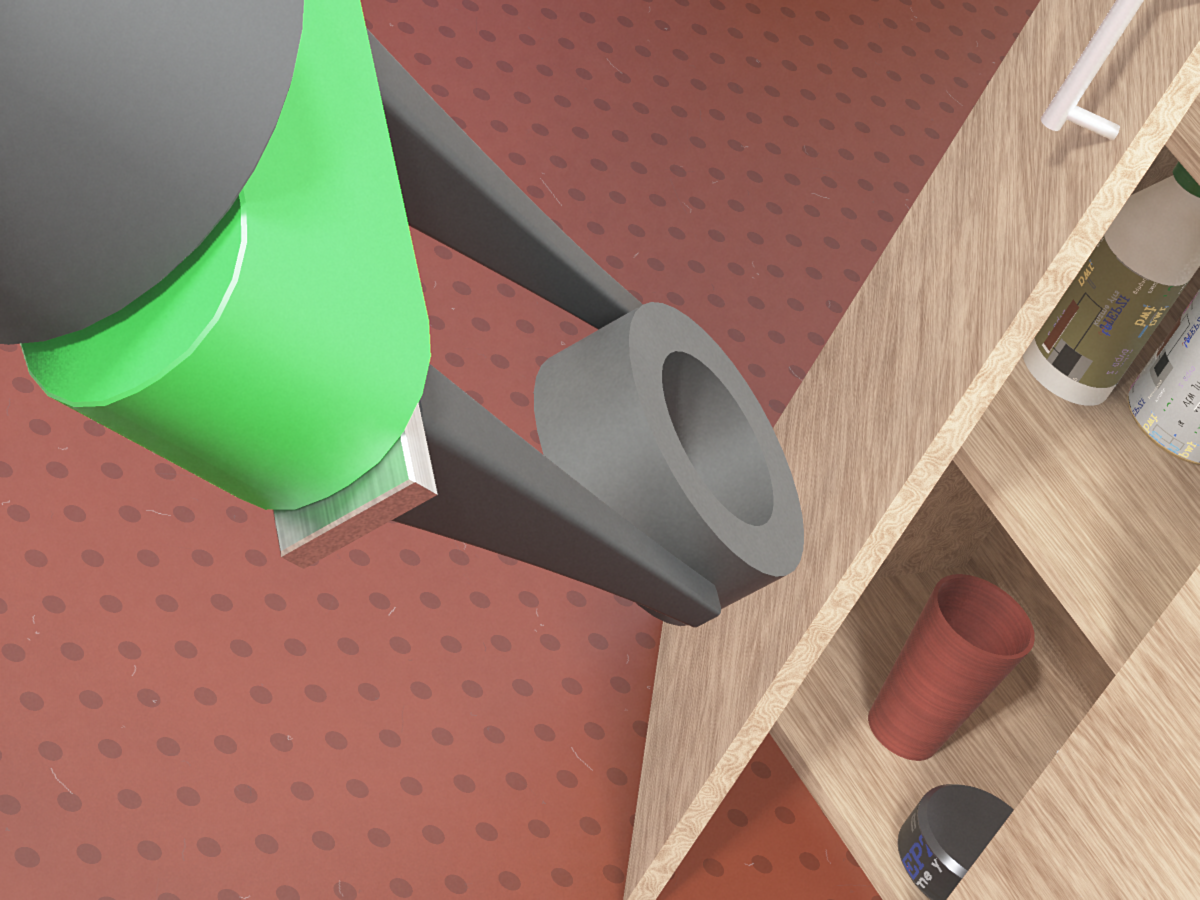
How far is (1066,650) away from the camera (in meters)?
2.26

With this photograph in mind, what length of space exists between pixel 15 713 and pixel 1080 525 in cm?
61.4

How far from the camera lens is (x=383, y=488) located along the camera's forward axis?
457mm

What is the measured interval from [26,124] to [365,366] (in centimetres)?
6.4

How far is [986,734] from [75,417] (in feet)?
2.02

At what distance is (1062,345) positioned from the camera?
6.714 feet

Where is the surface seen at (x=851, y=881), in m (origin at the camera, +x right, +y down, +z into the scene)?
(0.152, 0.260, 2.060)

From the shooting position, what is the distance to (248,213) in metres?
0.43

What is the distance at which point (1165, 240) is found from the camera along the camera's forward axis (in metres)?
1.99

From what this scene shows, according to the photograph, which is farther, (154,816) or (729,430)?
(154,816)

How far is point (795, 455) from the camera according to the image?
2.00 meters

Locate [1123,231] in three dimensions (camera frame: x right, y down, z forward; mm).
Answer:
(307, -128, 2002)

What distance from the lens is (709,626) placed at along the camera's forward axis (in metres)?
2.03

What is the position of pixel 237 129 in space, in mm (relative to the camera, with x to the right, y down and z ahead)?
(-45, -40, 426)

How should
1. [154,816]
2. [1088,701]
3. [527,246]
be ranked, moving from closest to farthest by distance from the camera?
[527,246] < [154,816] < [1088,701]

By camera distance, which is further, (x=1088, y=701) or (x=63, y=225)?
(x=1088, y=701)

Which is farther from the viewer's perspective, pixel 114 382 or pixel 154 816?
pixel 154 816

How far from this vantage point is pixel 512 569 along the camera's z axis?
2137mm

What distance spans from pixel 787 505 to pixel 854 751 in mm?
1577

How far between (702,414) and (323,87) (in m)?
0.13

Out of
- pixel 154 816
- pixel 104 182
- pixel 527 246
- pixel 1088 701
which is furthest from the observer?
pixel 1088 701

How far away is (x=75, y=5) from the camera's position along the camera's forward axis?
402 mm

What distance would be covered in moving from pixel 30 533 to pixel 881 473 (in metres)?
0.51
